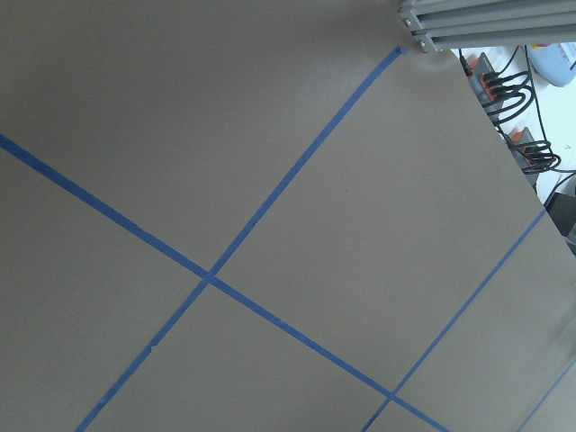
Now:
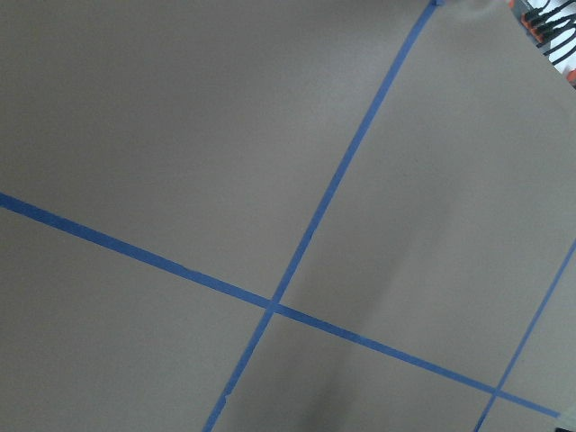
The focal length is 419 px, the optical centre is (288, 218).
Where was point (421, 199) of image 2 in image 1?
[357, 213]
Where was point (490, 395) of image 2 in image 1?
[385, 397]
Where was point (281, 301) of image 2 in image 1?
[217, 275]
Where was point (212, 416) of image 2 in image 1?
[135, 361]
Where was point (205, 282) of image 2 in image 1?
[153, 243]
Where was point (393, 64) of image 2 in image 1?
[354, 94]
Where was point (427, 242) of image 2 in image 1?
[354, 251]
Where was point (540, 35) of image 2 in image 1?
[494, 95]
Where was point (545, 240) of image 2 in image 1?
[459, 273]
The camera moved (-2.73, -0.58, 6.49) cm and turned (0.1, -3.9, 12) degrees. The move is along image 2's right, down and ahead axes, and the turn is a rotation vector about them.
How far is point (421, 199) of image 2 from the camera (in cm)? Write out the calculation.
Match in image 1: (357, 213)
Lens distortion: small
Corrected for the turn = (357, 213) rotated by (-0.1, 3.9, -12) degrees = (384, 196)
Disparity in x = 384 - 421 = -37 px
Pixels from centre = 384 - 288 = 96 px
Depth = (focal length * move right - pixels from centre * move ahead) / disparity = (419 * (-2.73) - 96 * 6.49) / (-37) = (-1143.87 - 623.04) / (-37) = -1766.91 / (-37) = 47.8 cm
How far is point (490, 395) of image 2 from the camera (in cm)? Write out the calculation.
Match in image 1: (385, 397)
Lens distortion: small
Corrected for the turn = (385, 397) rotated by (-0.1, 3.9, -12) degrees = (452, 374)
Disparity in x = 452 - 490 = -38 px
Pixels from centre = 452 - 288 = 164 px
Depth = (focal length * move right - pixels from centre * move ahead) / disparity = (419 * (-2.73) - 164 * 6.49) / (-38) = (-1143.87 - 1064.36) / (-38) = -2208.23 / (-38) = 58.1 cm
